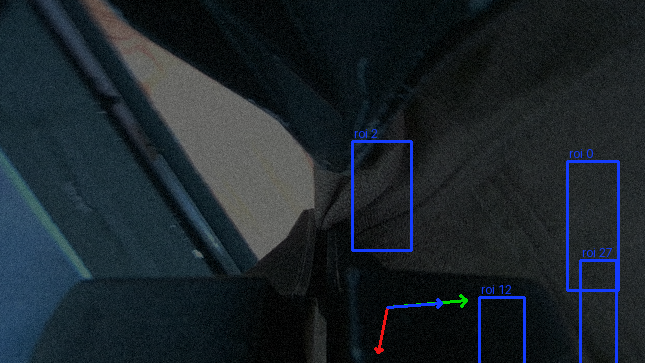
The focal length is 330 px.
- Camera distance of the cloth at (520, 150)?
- Somewhere near 137 millimeters.
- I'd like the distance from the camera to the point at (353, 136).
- I'd say 89 millimeters.
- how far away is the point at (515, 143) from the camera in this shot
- 136 millimeters.
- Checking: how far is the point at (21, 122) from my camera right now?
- 246 millimeters.
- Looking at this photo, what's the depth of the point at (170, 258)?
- I'd say 234 millimeters.
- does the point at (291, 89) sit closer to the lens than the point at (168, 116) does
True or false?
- true
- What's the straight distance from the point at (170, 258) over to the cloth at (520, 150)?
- ~224 millimeters
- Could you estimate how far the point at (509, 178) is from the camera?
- I'd estimate 141 millimeters.
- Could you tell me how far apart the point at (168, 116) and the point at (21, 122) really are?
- About 142 millimeters.
